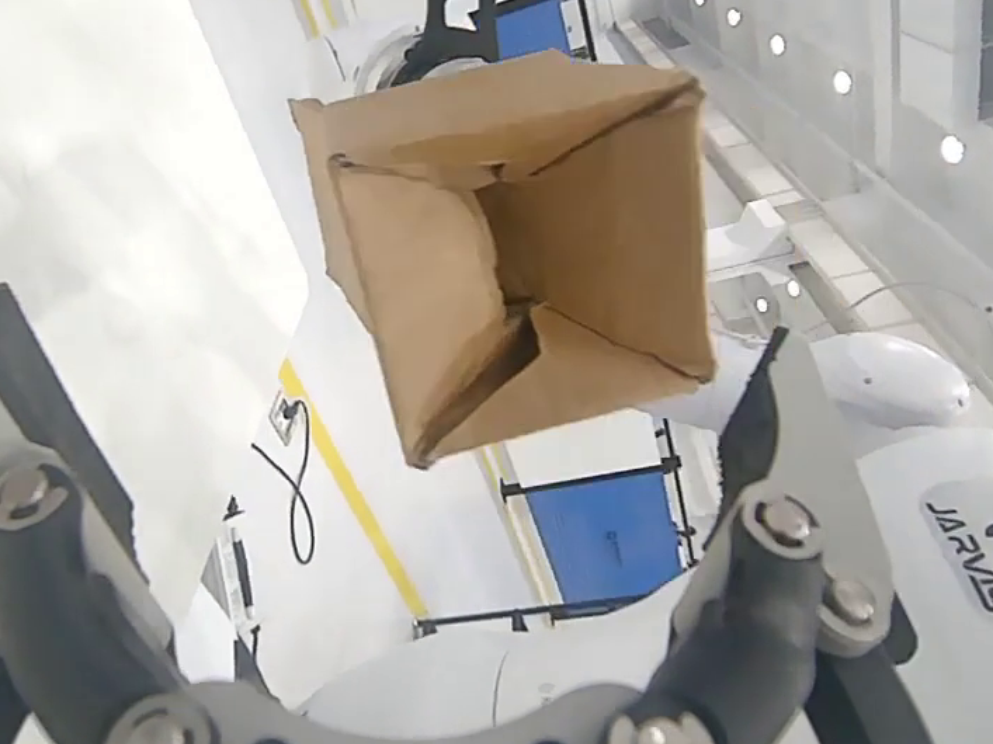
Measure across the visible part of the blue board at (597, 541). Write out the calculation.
Actual size ~ 69.8 cm
Opposite edges: (547, 550), (674, 529)
Size in the image = sqrt((674 - 547)**2 + (550 - 529)**2) = 129 px
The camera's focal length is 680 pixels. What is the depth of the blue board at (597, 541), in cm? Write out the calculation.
Distance from the camera = focal length * actual size / size in the image = 680 * 69.8 / 129 = 367.9 cm
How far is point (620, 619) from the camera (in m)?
0.492
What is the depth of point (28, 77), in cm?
43.5
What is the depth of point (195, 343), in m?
0.563
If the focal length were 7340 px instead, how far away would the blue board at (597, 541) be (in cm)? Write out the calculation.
Distance from the camera = focal length * actual size / size in the image = 7340 * 69.8 / 129 = 3971.6 cm
